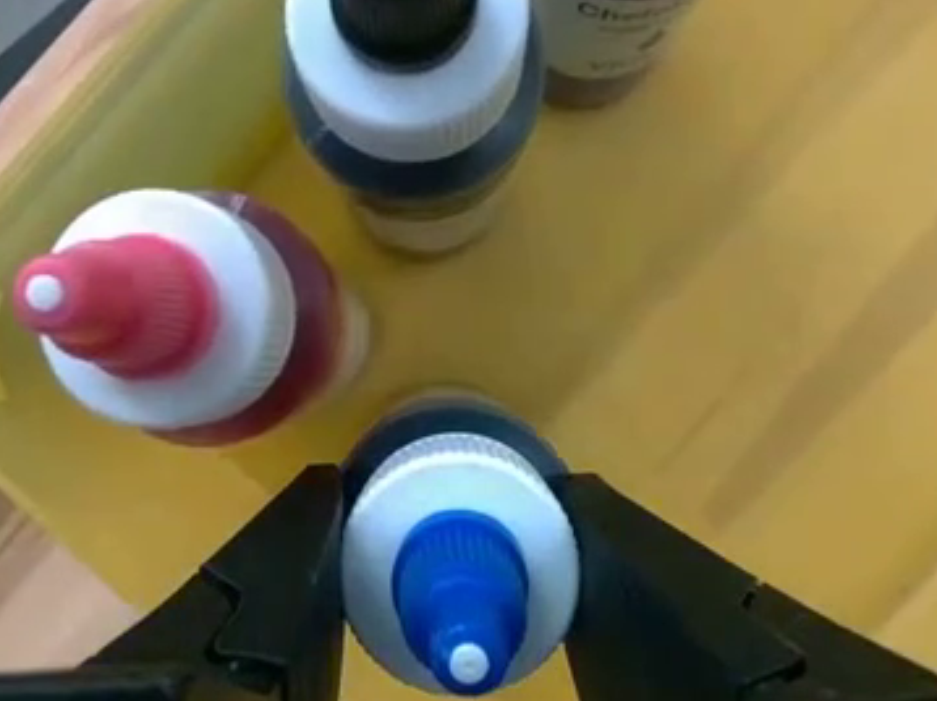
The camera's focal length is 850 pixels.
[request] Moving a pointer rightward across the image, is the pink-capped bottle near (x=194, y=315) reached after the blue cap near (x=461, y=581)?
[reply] no
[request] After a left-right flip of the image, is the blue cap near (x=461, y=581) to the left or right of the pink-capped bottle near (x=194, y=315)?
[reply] left
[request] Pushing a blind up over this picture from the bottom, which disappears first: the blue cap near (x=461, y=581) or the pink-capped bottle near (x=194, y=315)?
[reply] the blue cap
